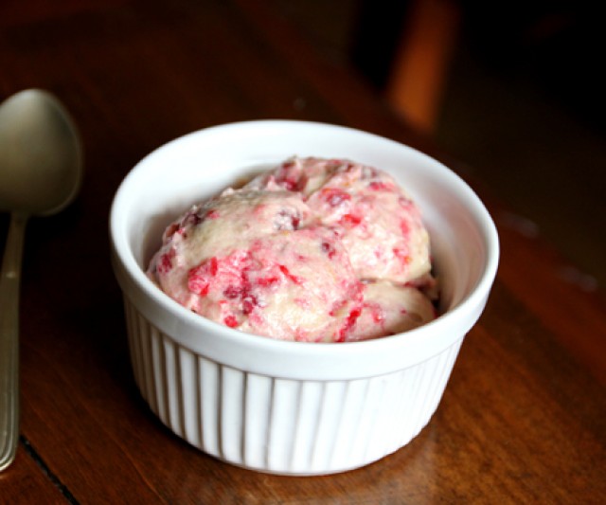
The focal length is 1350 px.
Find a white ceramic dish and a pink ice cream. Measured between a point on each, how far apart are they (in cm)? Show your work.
White ceramic dish: at (275, 373), depth ≈ 29.9 cm
Pink ice cream: at (304, 255), depth ≈ 31.8 cm
Gap in the image plane ≈ 2.7 cm
Depth gap = 31.8 − 29.9 = 1.9 cm
Straight-line distance = √(gap in the image plane² + depth gap²) = √(2.7² + 1.9²) = 3.3 cm
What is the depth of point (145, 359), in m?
0.325
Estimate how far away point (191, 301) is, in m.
0.312
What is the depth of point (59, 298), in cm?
37.7
